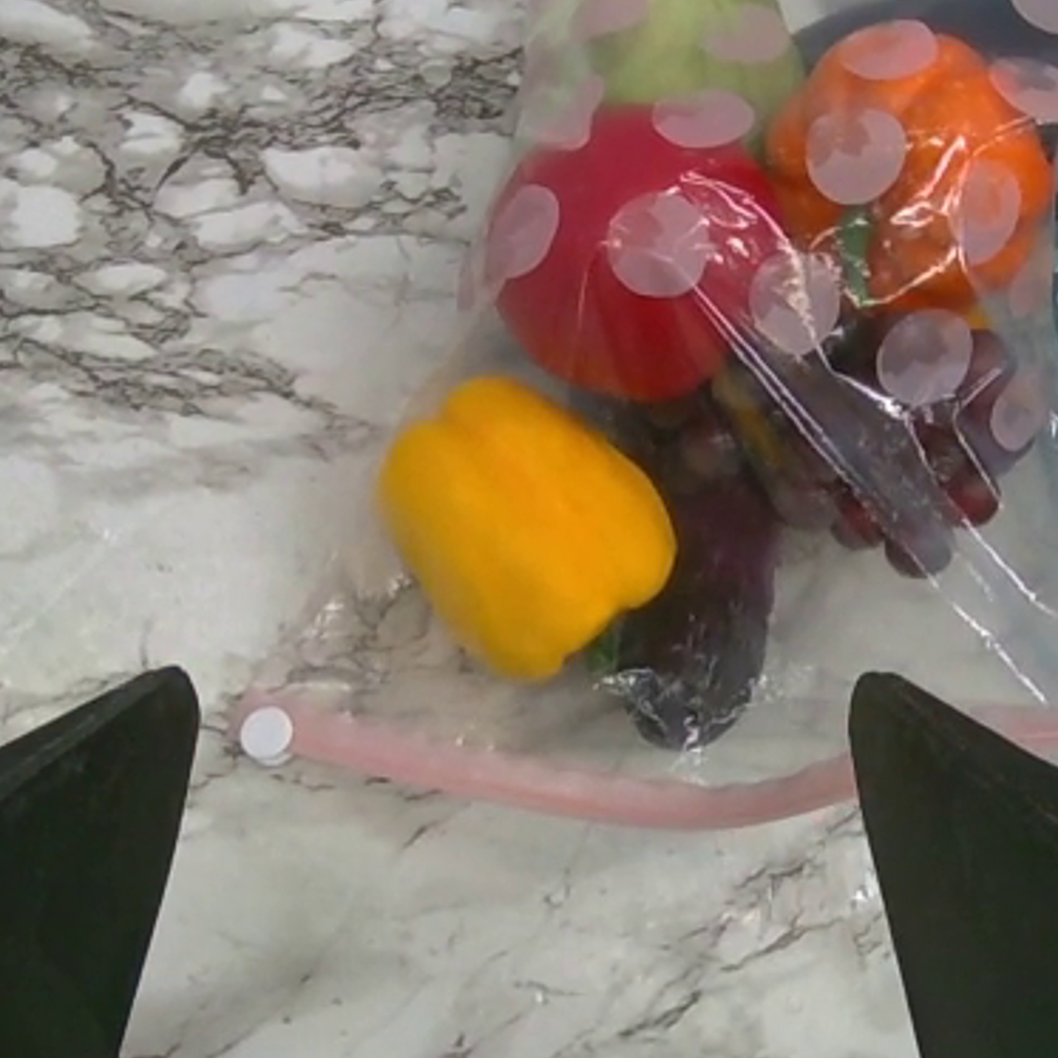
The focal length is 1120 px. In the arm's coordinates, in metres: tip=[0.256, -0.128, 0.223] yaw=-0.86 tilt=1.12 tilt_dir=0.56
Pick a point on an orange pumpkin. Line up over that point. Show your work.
Orange pumpkin: pixel (897, 131)
Where the gripper would land: (353, 762)
Error right in the image ~ 0.115 m
Error up in the image ~ 0.153 m
Image right, in the arm's axes = (cos(yaw), sin(yaw)) = (cos(-0.86), sin(-0.86)) = (0.652, -0.758)
Image up, in the arm's axes = (-sin(yaw), cos(yaw)) = (0.758, 0.652)
Move = error right * image right + error up * image up = 0.115 * (0.652, -0.758) + 0.153 * (0.758, 0.652) = (0.191, 0.013) m
Goal = tip + move = (0.256, -0.128) + (0.191, 0.013) = (0.447, -0.115) m
Length of the move = sqrt(0.191**2 + 0.013**2) = 0.191 m
Already lined up (within 0.02 m)? 0.191 >= 0.02, so no
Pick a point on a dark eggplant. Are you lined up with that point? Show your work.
Dark eggplant: pixel (1036, 21)
Where the gripper would land: (353, 762)
Error right in the image ~ 0.163 m
Error up in the image ~ 0.199 m
Image right, in the arm's axes = (cos(yaw), sin(yaw)) = (cos(-0.86), sin(-0.86)) = (0.652, -0.758)
Image up, in the arm's axes = (-sin(yaw), cos(yaw)) = (0.758, 0.652)
Move = error right * image right + error up * image up = 0.163 * (0.652, -0.758) + 0.199 * (0.758, 0.652) = (0.257, 0.006) m
Goal = tip + move = (0.256, -0.128) + (0.257, 0.006) = (0.513, -0.122) m
Length of the move = sqrt(0.257**2 + 0.006**2) = 0.257 m
Lined up (within 0.02 m)? 0.257 >= 0.02, so no
